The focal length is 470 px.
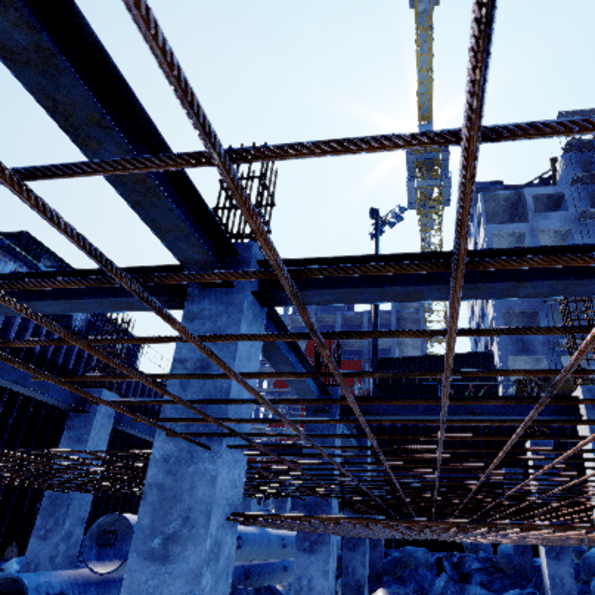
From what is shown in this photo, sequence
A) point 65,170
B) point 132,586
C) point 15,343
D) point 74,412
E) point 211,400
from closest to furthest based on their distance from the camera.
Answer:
point 65,170 → point 15,343 → point 211,400 → point 132,586 → point 74,412

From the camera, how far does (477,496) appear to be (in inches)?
272

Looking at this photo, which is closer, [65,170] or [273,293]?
[65,170]

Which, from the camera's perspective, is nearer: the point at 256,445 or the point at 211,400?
the point at 211,400

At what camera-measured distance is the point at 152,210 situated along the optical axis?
3.65 meters

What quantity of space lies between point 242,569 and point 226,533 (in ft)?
27.3

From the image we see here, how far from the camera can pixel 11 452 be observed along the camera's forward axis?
492 centimetres

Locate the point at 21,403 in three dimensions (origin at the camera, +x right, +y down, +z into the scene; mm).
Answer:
(-7836, 3046, 14545)

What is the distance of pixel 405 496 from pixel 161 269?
4991mm

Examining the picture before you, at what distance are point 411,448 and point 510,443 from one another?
84cm

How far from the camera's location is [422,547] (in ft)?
59.7

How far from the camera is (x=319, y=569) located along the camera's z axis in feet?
25.5

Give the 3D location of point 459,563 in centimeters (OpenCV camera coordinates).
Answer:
(583, 947, 1639)

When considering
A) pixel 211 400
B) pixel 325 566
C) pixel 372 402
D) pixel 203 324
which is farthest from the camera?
pixel 325 566

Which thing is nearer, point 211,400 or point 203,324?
point 211,400

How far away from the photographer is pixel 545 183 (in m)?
47.1

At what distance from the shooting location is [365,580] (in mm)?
11815

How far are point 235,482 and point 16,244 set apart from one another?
20449 mm

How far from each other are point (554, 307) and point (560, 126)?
4154 cm

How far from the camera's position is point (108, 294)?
210 inches

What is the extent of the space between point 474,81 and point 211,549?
3.87 metres

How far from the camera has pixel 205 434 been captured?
3.63 metres

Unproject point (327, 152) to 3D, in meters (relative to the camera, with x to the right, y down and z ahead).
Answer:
(0.06, -0.28, 0.90)
